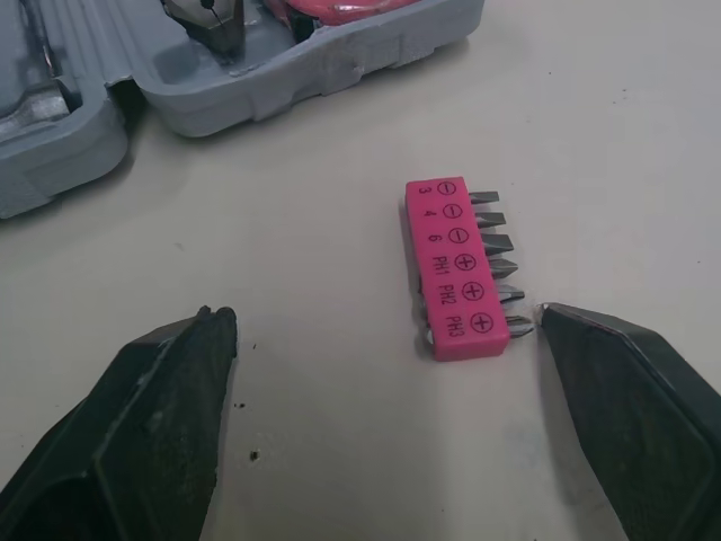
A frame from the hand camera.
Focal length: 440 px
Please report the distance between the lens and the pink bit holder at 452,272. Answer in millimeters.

100 millimeters

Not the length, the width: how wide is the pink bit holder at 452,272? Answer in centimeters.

1.6 centimeters

